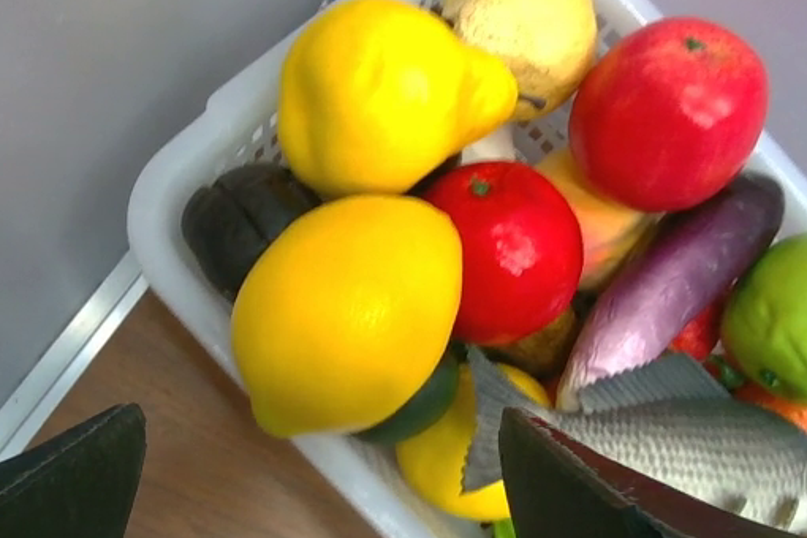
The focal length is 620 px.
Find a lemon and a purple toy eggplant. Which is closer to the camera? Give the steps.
Lemon: at (345, 315), depth ≈ 17.4 cm
Purple toy eggplant: at (670, 284), depth ≈ 27.6 cm
Depths: 17.4 < 27.6
Answer: lemon
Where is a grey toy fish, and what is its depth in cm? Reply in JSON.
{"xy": [725, 450], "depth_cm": 25.1}
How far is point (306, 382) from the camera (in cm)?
18.0
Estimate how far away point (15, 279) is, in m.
0.24
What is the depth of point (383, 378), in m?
0.18
